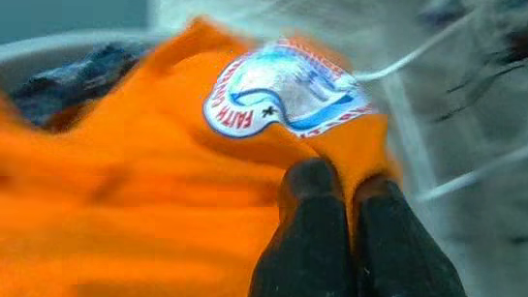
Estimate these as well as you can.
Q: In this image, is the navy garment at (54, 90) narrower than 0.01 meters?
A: No
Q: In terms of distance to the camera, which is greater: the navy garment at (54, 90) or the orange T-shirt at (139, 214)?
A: The navy garment
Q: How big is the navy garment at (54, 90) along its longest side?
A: 0.079 meters
